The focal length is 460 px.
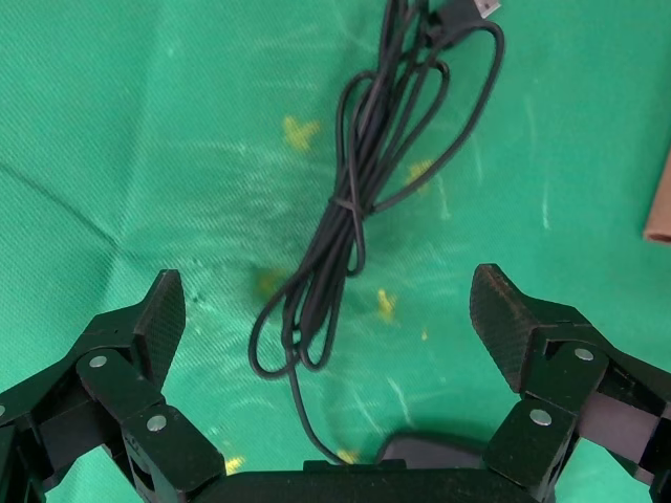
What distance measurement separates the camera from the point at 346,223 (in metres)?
0.177

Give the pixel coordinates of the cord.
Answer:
[354, 199]

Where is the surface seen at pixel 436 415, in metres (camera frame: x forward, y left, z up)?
(0.225, -0.048, -0.080)

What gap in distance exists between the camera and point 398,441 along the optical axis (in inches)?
8.15

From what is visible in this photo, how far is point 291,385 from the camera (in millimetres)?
189

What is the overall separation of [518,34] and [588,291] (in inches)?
5.29

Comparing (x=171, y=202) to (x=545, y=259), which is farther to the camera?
(x=545, y=259)

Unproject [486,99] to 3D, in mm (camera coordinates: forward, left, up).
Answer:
(197, -63, 64)

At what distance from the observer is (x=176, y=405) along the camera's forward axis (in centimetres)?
17.5

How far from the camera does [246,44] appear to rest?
0.514ft

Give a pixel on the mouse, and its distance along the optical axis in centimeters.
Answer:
[431,454], 21.0 centimeters

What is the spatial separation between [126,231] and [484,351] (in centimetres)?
17.3

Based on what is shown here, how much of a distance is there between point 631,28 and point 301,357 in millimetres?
211

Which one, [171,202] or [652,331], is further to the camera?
[652,331]

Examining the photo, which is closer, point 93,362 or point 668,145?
point 93,362

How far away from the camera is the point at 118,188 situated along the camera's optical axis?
0.494ft

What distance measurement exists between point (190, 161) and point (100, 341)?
0.076m

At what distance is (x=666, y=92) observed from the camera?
0.779ft

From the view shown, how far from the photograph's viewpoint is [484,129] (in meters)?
0.202
